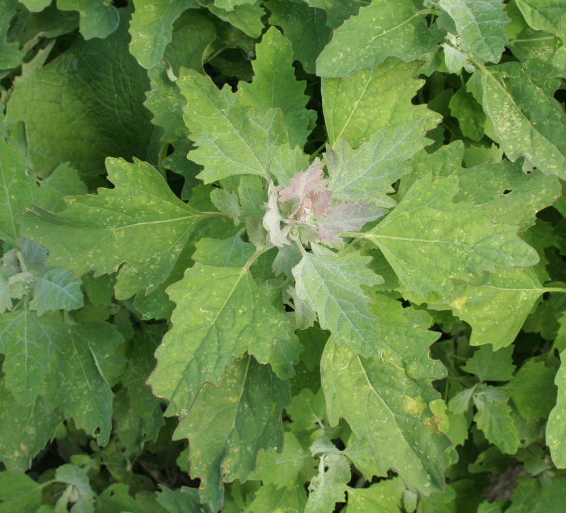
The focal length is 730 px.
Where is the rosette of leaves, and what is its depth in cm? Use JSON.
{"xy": [313, 212], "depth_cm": 24.7}
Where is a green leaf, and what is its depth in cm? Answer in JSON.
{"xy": [119, 225], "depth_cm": 25.8}
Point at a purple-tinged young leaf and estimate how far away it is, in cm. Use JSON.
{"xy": [347, 219], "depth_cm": 24.2}
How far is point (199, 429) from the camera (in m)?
0.27
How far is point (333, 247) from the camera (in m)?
0.25
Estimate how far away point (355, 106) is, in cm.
27.4
